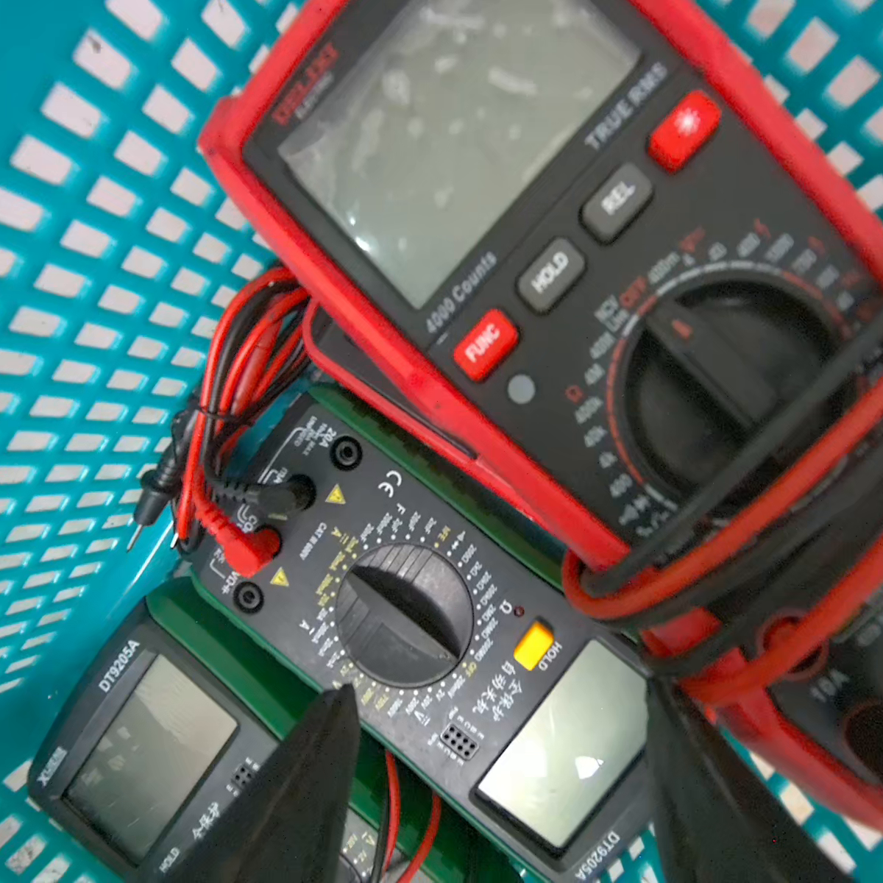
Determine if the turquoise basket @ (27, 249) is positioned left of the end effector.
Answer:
Yes.
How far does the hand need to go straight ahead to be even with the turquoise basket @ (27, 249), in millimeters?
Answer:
About 48 mm.
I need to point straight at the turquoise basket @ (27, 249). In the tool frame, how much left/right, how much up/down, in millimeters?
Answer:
Left by 102 mm, then up by 73 mm.
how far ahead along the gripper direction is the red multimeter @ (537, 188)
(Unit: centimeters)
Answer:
About 3.1 cm.
